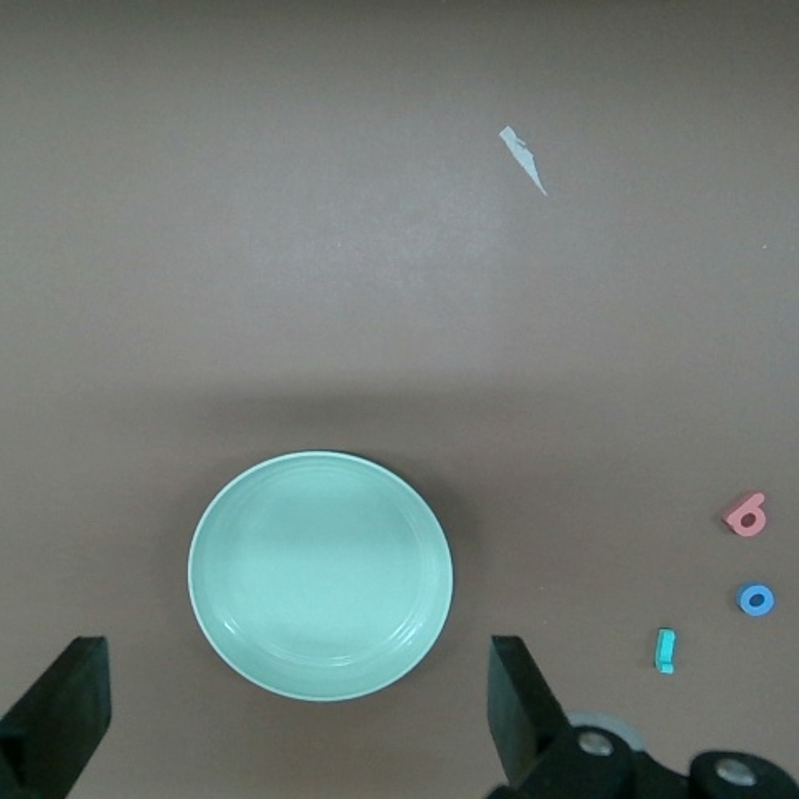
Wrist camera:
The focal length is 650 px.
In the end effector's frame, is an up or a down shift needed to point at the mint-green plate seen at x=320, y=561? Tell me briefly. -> It's down.
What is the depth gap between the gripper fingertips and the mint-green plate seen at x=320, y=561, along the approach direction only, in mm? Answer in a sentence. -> Measured along the approach axis, the fingertips are short of the mint-green plate seen at x=320, y=561 by 329mm.
